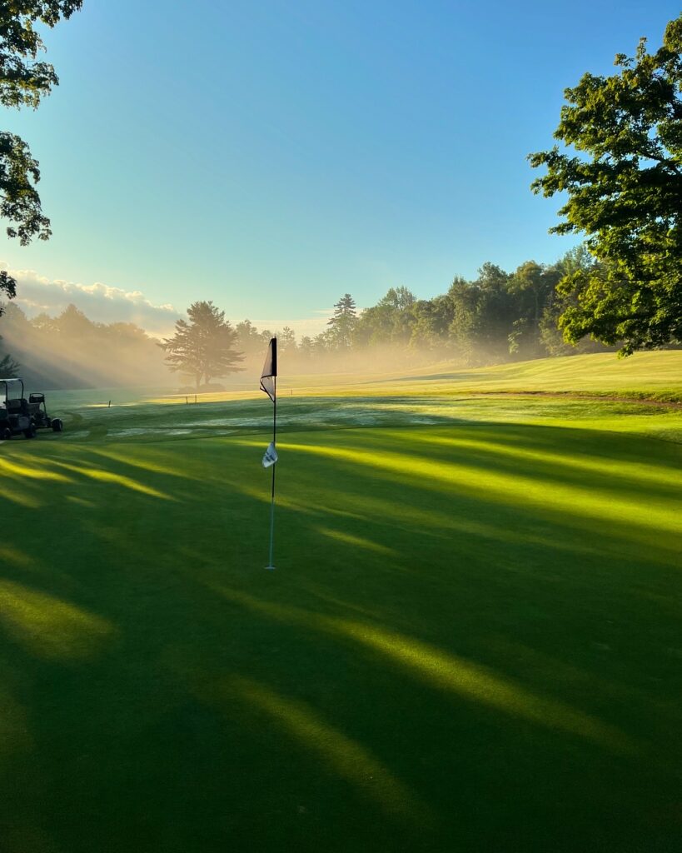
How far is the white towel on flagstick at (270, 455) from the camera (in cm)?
721.9
